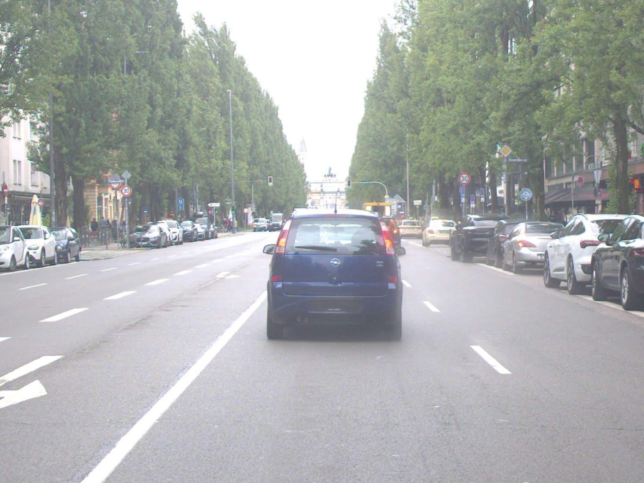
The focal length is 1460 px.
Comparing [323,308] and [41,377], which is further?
[323,308]

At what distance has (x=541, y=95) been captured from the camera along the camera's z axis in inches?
2119

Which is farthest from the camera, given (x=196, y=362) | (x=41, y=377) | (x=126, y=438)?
(x=196, y=362)

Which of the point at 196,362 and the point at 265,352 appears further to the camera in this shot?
the point at 265,352

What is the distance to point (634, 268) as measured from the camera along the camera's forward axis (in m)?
23.7

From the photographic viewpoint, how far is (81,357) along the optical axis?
611 inches

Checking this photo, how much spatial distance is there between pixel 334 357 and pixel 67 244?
3999cm

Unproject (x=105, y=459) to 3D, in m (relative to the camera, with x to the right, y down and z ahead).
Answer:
(-1.35, 1.35, 9.14)

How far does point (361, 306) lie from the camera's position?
17.0 meters

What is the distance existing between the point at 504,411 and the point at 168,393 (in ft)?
9.51

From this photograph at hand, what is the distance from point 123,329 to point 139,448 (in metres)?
10.2

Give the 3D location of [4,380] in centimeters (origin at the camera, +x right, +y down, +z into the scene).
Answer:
(-289, 126, 1332)

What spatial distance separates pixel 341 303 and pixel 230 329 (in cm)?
291

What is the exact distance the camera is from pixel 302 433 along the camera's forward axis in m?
10.3

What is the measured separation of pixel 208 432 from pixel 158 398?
1.99m

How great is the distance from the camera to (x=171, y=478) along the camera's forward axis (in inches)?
338

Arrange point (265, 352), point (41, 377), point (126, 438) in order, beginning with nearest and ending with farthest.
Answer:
point (126, 438), point (41, 377), point (265, 352)

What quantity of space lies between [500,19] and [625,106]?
2821 cm

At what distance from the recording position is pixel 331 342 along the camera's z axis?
17.8 m

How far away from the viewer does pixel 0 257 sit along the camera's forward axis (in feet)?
145

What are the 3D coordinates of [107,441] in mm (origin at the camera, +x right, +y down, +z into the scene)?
(-1437, 1330, 9805)

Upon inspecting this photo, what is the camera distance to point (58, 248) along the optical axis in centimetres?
5236

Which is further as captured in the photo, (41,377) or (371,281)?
(371,281)
